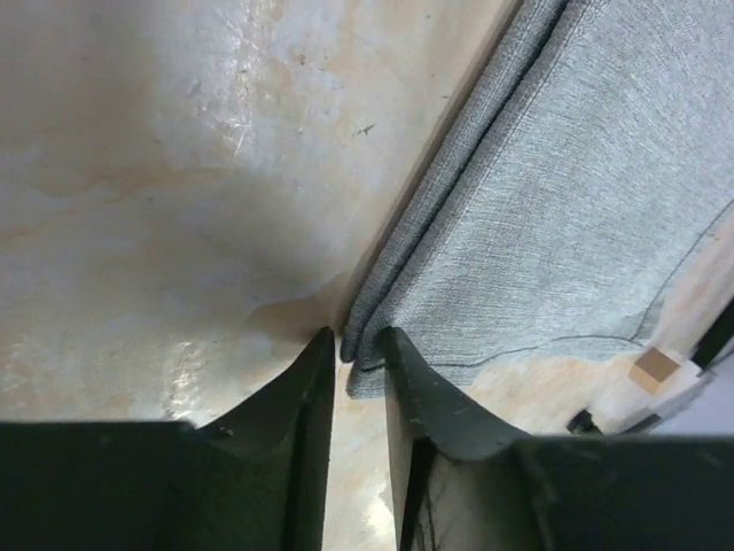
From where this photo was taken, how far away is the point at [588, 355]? Looks like 12.2 inches.
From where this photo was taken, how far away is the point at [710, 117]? Looks like 8.3 inches.
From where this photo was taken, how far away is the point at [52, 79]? Looks like 2.9 inches.
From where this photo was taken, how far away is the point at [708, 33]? Looks like 6.7 inches.
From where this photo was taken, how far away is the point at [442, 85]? Looks like 4.7 inches.
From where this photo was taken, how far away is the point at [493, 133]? Looks like 5.4 inches.
